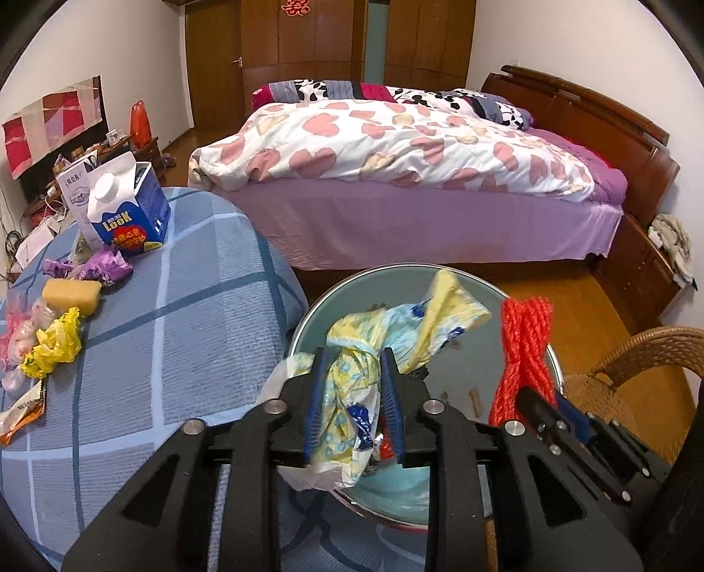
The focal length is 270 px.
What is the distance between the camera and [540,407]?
12.3 cm

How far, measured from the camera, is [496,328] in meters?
0.243

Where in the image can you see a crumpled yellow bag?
(55, 348)

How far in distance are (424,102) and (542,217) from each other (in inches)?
37.74

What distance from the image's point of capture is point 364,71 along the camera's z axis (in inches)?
87.60

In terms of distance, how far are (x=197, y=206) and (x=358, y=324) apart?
278 millimetres

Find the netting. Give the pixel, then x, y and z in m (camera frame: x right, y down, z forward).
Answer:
(526, 343), at (0.122, 0.038, 0.160)

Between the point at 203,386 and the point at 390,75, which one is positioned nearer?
the point at 203,386

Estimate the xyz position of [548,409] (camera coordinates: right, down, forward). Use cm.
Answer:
(11.5, 7.1, 11.7)

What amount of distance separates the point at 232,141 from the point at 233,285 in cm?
62.7

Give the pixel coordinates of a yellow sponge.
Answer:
[73, 295]

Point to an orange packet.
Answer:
(24, 414)

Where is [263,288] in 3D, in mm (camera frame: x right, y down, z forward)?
(-69, 0, 203)

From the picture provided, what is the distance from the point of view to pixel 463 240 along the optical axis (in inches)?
33.81

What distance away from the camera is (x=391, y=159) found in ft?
2.108

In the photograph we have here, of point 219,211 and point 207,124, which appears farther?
point 207,124

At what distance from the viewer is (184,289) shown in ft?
0.656

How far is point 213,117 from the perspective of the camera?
283.7 centimetres

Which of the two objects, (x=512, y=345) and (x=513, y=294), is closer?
(x=512, y=345)

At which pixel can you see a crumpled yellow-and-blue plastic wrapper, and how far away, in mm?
[352, 396], 109 mm

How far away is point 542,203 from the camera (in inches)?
30.79

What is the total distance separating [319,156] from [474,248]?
620mm

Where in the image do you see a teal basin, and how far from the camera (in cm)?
(462, 374), 30.0 cm
